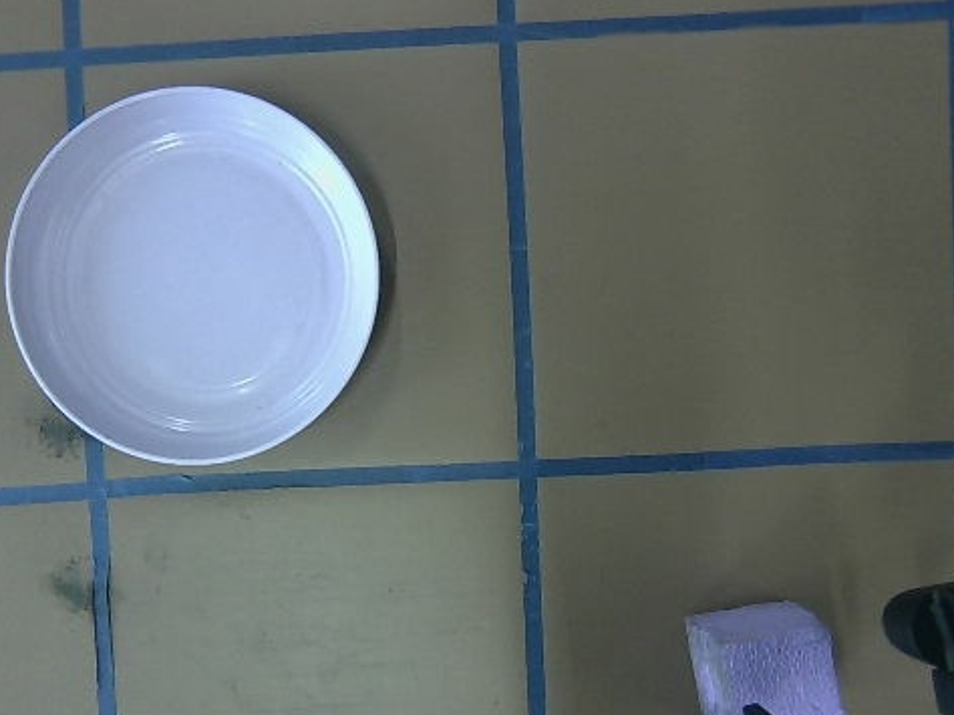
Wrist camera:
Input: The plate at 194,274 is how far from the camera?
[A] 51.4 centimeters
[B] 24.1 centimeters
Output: A
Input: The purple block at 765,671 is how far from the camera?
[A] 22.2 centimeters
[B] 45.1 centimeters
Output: B
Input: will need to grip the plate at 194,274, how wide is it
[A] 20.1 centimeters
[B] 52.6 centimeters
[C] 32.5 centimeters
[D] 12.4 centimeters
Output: A
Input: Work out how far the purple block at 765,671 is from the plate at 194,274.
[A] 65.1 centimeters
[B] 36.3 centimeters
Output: B
